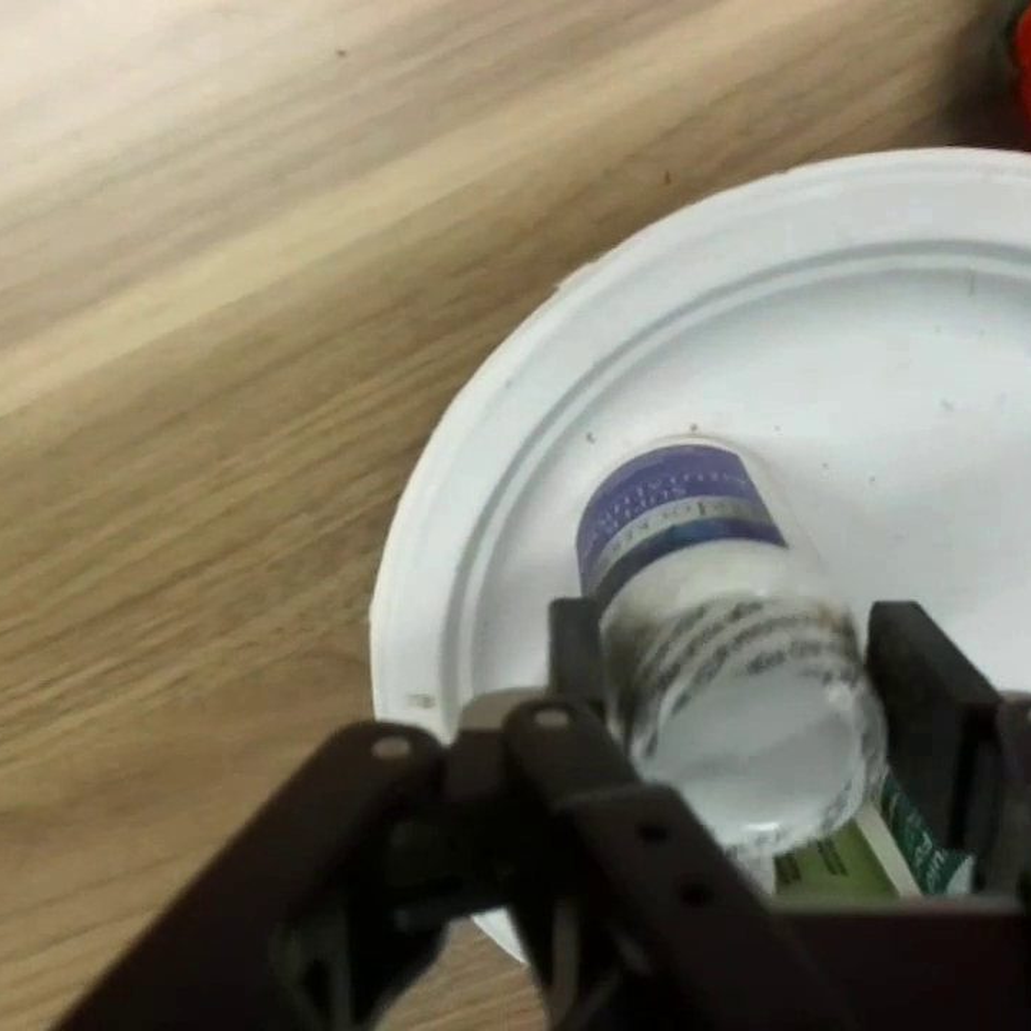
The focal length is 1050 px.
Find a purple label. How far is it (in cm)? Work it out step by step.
Position in the image: (679, 499)
Opposite edges: (577, 546), (753, 484)
Span in the image = √((753 - 577)² + (546 - 484)²) = 187 px
Physical span ≈ 3.6 cm
Distance from the camera = focal length × physical span / span in the image = 1050 × 3.6 / 187 = 20.2 cm
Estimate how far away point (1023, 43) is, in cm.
17.7
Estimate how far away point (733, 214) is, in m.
0.190
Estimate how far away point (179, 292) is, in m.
0.211
